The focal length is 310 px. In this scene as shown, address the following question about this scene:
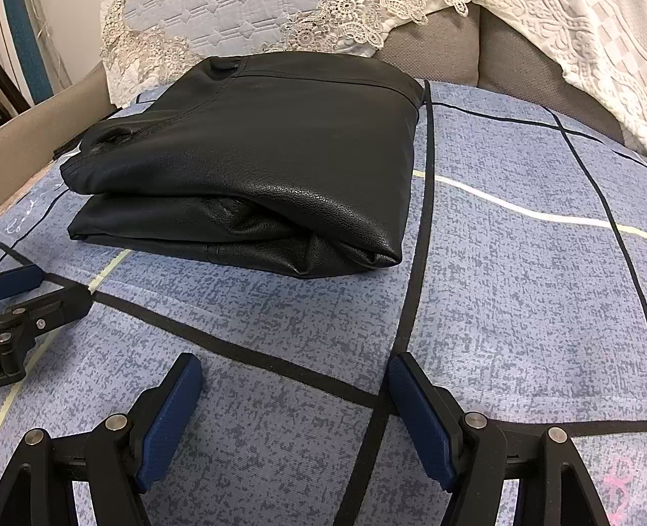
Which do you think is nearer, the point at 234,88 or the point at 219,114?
the point at 219,114

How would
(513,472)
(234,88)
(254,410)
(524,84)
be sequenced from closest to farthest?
(513,472) < (254,410) < (234,88) < (524,84)

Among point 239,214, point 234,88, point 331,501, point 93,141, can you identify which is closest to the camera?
point 331,501

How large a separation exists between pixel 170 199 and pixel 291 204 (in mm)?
61

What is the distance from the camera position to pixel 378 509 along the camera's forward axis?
7.8 cm

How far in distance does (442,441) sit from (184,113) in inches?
8.56

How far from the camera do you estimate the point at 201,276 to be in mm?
142

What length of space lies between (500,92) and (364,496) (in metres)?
0.483

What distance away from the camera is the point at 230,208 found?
12.1 cm

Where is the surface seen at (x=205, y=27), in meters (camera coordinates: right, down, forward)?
(-0.180, -0.392, 0.374)

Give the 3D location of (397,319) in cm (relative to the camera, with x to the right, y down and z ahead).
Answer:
(3.1, 2.3, 12.6)

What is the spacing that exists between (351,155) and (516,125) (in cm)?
25.8

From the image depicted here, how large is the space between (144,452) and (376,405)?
78mm

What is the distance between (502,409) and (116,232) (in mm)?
212

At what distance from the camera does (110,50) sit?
1.459ft

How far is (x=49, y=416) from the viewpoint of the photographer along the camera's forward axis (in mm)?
85

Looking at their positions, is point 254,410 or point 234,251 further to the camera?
point 234,251

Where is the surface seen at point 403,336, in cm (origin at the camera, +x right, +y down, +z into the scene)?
(3.3, 2.9, 12.2)

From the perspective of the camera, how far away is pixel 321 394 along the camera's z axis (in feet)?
0.346

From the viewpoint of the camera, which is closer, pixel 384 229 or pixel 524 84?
pixel 384 229

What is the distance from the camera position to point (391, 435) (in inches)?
3.77

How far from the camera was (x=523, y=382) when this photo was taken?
4.19 inches

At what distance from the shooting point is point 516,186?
7.96 inches
